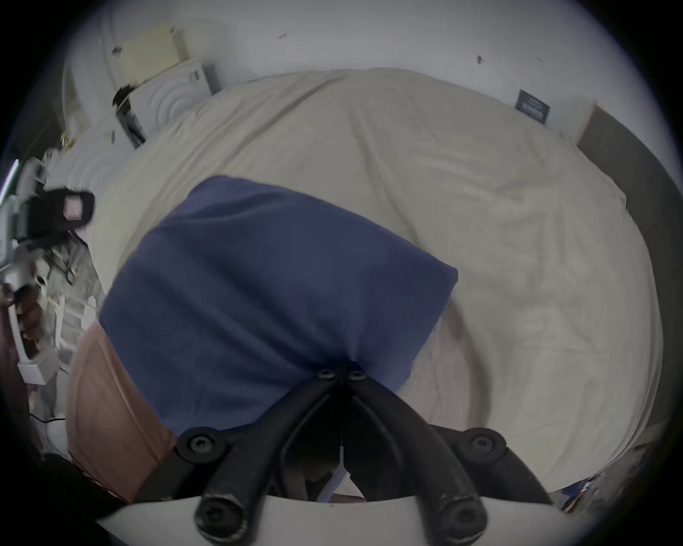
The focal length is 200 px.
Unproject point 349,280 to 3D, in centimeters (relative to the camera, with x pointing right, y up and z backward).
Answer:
(0.4, -0.4, -10.5)

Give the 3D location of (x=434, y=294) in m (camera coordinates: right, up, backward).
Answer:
(0.053, -0.012, -0.107)

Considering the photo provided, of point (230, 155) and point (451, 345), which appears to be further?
point (230, 155)

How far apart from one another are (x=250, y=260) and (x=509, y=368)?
18.7cm

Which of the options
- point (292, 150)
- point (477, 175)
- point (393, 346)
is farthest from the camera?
point (292, 150)

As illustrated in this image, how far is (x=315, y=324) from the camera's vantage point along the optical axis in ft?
0.34

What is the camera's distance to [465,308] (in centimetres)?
12.2

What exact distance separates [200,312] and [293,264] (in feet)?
0.22

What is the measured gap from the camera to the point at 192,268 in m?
0.11

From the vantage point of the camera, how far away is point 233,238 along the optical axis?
0.374 ft

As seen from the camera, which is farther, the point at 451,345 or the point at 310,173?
the point at 310,173

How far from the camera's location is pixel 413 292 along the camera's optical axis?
106 millimetres

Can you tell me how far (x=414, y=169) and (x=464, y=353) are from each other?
177 millimetres

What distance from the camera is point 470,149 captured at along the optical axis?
0.20 metres

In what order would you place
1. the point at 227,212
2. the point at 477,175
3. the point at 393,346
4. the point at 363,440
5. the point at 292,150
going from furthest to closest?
the point at 292,150
the point at 477,175
the point at 227,212
the point at 393,346
the point at 363,440

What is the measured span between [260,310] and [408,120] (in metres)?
0.31

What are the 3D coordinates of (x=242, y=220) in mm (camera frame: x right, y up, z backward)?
(-63, 34, -116)

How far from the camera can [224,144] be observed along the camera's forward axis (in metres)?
0.24

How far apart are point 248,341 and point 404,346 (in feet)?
0.28

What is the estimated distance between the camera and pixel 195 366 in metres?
0.09

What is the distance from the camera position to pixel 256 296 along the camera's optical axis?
108mm

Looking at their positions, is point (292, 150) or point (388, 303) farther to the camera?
point (292, 150)

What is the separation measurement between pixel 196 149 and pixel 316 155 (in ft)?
0.84
